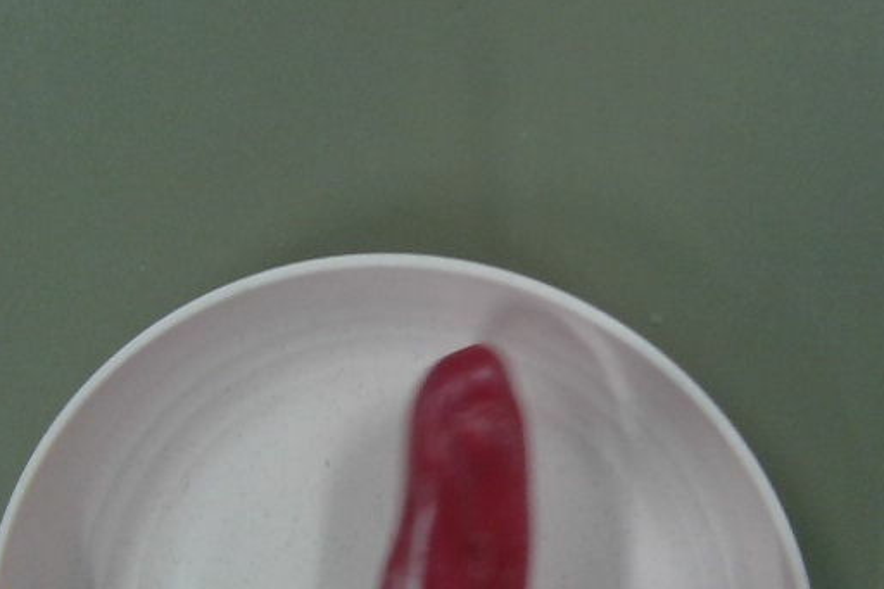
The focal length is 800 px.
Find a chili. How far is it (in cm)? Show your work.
Location: (454, 567)
Edges: (392, 549), (528, 551)
Size in pixels = √((528 − 392)² + (551 − 549)²) = 136 px
Physical size ≈ 3.4 cm
Depth = focal length × physical size / size in pixels = 800 × 3.4 / 136 = 20.0 cm
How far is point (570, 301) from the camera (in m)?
0.181
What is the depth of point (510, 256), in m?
0.207
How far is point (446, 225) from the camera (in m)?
0.208
